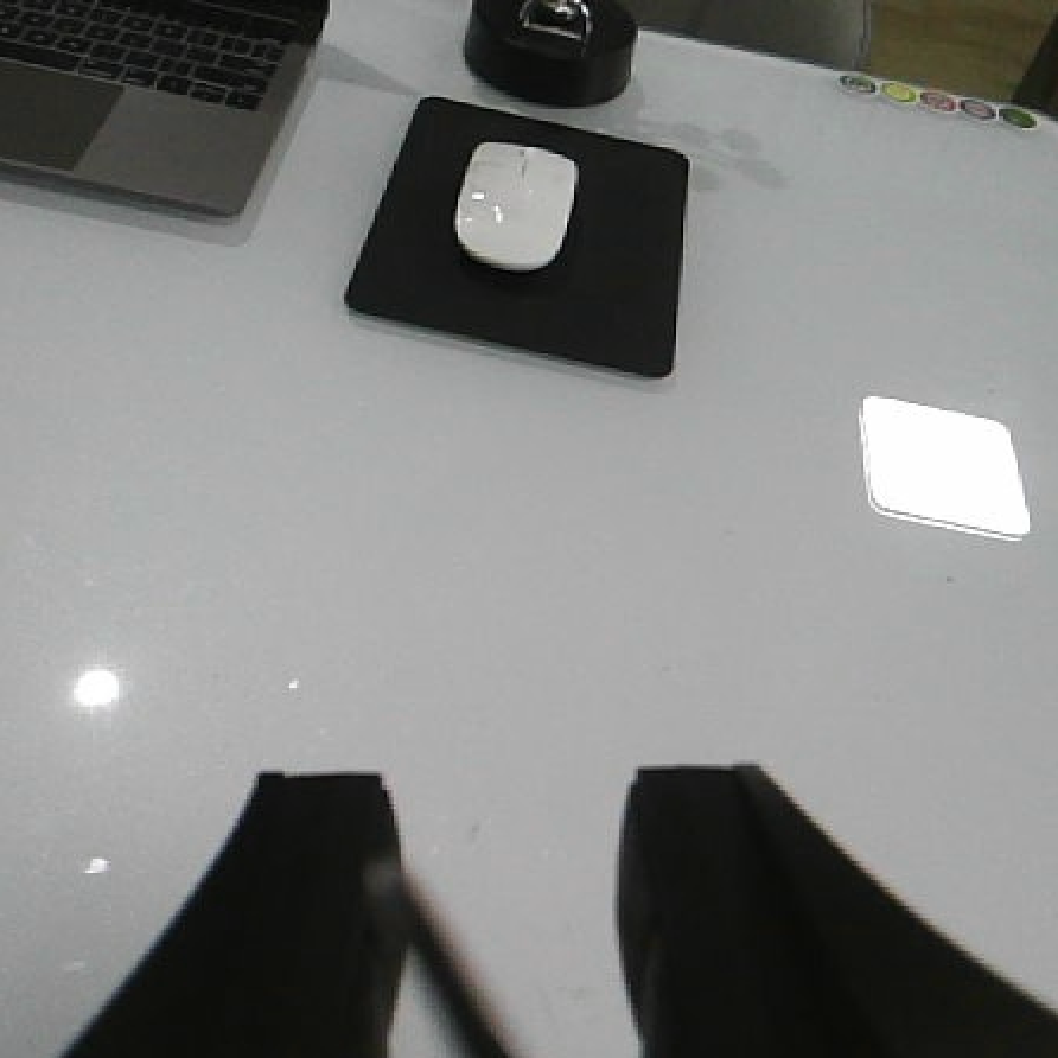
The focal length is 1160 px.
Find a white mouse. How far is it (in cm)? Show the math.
Position in the image: (520, 188)
Opposite edges: (458, 196), (568, 218)
Size in the image = √((568 - 458)² + (218 - 196)²) = 112 px
Actual size ≈ 5.8 cm
Distance = focal length × actual size / size in the image = 1160 × 5.8 / 112 = 60.1 cm
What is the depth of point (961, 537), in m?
0.531
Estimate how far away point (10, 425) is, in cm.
48.4
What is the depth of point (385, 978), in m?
0.104
